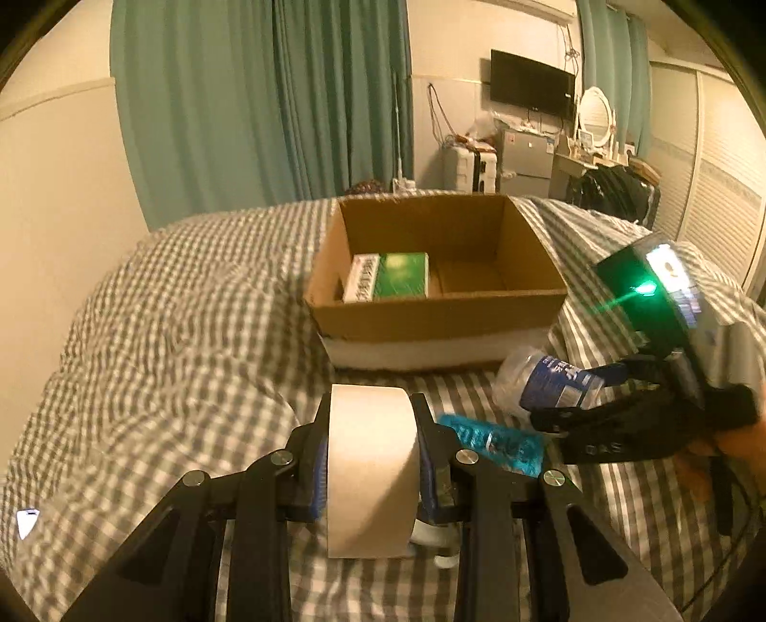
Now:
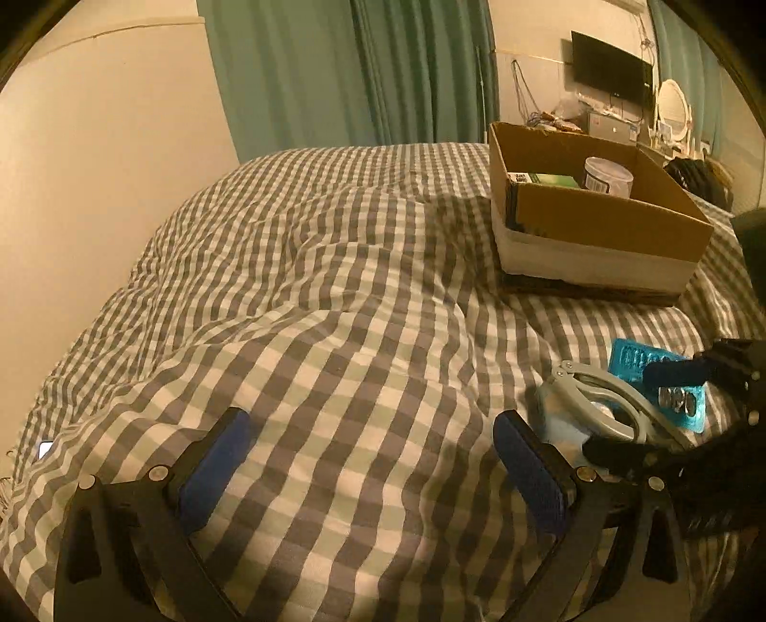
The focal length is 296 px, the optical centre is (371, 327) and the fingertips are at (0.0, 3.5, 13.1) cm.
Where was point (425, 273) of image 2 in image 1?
[257, 378]
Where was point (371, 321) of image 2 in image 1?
[205, 432]
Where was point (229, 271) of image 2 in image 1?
[129, 367]
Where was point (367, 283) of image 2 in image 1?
[213, 392]
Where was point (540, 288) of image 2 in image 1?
[369, 374]
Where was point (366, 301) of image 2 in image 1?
[206, 413]
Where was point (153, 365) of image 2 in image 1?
[86, 450]
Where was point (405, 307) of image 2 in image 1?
[237, 414]
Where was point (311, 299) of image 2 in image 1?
[177, 406]
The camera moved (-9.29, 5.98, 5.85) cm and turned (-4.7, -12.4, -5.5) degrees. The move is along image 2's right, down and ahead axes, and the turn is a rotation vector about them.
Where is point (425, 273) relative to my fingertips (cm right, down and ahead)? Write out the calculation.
In image 1: (257, 378)
Lens distortion: too large to triangulate
Depth by eye ≈ 22.5 cm
Right of the camera = (x − centre x) × depth / focal length = (425 − 371) × 22.5 / 296 = 4.1 cm
Down from the camera = (y − centre y) × depth / focal length = (273 − 327) × 22.5 / 296 = -4.1 cm
Offset = (right, down, depth) − fingertips = (4.1, -4.1, 22.5) − (0.0, 3.5, 13.1) = (4.1, -7.6, 9.4) cm
Between the fingers? no
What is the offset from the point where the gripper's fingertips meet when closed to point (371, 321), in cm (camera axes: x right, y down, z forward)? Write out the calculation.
In image 1: (205, 432)
Lens distortion: too large to triangulate
Depth by eye ≈ 17.2 cm
Right of the camera = (x − centre x) × depth / focal length = (371 − 371) × 17.2 / 296 = 0.0 cm
Down from the camera = (y − centre y) × depth / focal length = (321 − 327) × 17.2 / 296 = -0.3 cm
Offset = (right, down, depth) − fingertips = (0.0, -0.3, 17.2) − (0.0, 3.5, 13.1) = (0.0, -3.8, 4.1) cm
Between the fingers? no
